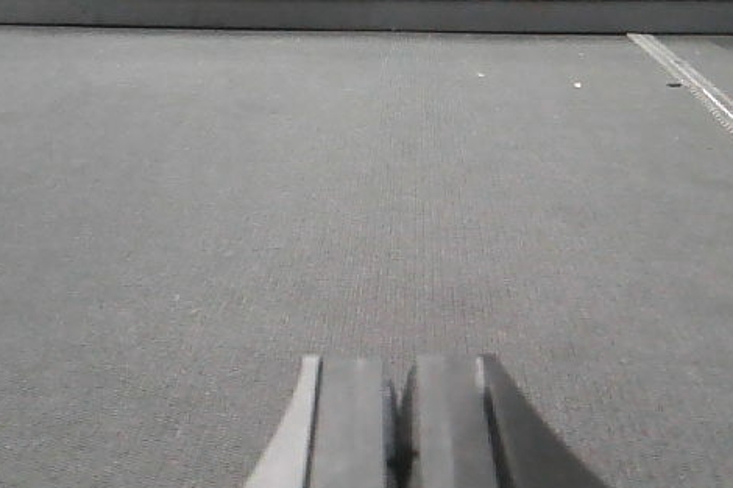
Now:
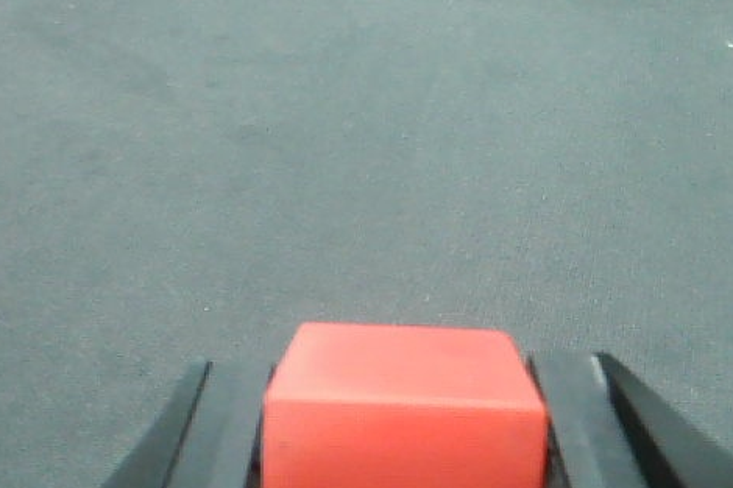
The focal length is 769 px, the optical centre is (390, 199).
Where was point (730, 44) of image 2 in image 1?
[480, 74]
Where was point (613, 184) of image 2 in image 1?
[386, 178]
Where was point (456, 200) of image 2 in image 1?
[211, 209]
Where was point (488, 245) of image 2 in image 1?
[252, 241]
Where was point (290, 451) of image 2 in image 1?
out of view
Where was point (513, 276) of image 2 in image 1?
[284, 264]
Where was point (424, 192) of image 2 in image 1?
[173, 206]
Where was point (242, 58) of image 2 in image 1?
out of view
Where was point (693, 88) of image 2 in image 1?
[452, 104]
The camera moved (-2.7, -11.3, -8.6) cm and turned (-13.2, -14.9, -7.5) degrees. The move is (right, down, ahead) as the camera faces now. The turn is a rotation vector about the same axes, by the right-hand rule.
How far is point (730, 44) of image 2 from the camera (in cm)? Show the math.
Same point in image 1: (480, 74)
Lens distortion: small
With the camera's turn undone = (480, 74) rotated by (13.2, 14.9, 7.5) degrees = (740, -106)
Parallax in y = -106 - 44 = -150 px
Pixels from centre = -106 - 199 = -305 px
Depth = (focal length × move down - pixels from centre × move ahead) / parallax = (769 × (-11.3) - (-305) × (-8.6)) / (-150) = (-8689.7 - 2623) / (-150) = -11312.7 / (-150) = 75.4 cm
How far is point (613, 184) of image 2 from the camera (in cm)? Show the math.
Same point in image 1: (386, 178)
Lens distortion: small
With the camera's turn undone = (386, 178) rotated by (13.2, 14.9, 7.5) degrees = (609, 5)
Parallax in y = 5 - 184 = -179 px
Pixels from centre = 5 - 199 = -194 px
Depth = (focal length × move down - pixels from centre × move ahead) / parallax = (769 × (-11.3) - (-194) × (-8.6)) / (-179) = (-8689.7 - 1668.4) / (-179) = -10358.1 / (-179) = 57.9 cm
